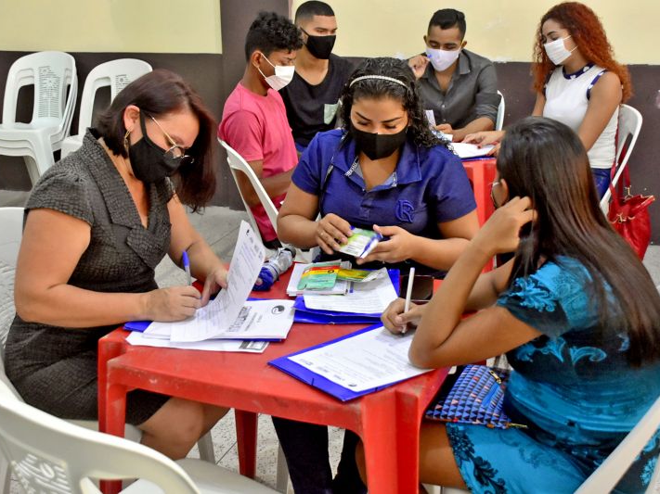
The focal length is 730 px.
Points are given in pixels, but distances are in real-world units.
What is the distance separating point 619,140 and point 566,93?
1.28 ft

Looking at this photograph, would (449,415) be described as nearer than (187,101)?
Yes

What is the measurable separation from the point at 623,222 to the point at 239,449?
1.99 meters

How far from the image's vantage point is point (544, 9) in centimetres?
429

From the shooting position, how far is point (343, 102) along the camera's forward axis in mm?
2248

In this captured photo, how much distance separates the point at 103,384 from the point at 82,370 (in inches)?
9.9

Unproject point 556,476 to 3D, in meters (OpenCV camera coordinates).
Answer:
(0.45, 0.46, 1.44)

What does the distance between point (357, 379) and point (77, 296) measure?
0.74 meters

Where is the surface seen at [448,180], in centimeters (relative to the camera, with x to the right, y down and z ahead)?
(35, -20, 213)

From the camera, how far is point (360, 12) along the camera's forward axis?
463cm

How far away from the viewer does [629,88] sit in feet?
11.7

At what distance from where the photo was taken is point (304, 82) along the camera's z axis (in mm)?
3780

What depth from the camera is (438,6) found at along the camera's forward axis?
4470 mm

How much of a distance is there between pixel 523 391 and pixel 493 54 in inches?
130

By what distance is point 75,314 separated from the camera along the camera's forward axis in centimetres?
173

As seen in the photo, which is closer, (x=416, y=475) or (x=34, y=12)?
(x=416, y=475)

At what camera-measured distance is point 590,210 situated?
58.8 inches

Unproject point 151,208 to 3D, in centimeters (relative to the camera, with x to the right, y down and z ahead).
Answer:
(-48, -11, 197)

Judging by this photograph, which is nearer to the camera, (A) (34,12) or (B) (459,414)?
(B) (459,414)

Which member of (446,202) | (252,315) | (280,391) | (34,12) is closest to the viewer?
(280,391)

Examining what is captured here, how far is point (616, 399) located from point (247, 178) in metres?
1.89

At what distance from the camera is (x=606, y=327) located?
1.40m

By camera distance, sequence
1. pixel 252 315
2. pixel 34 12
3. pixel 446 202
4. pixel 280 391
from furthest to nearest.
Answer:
1. pixel 34 12
2. pixel 446 202
3. pixel 252 315
4. pixel 280 391
